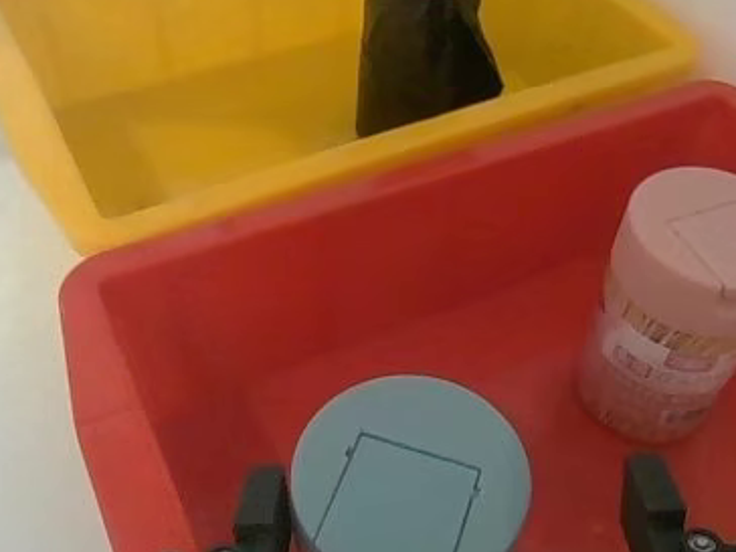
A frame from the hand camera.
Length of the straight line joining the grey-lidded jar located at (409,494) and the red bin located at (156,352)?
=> 106 millimetres
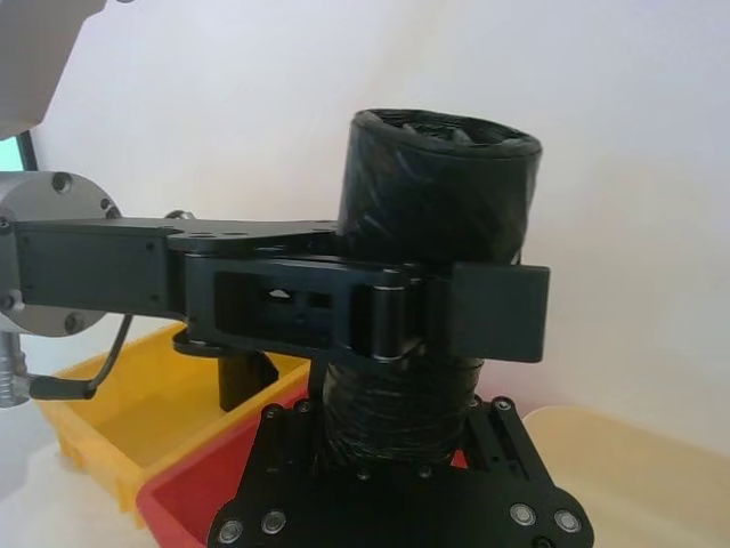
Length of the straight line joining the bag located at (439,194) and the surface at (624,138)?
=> 284 millimetres
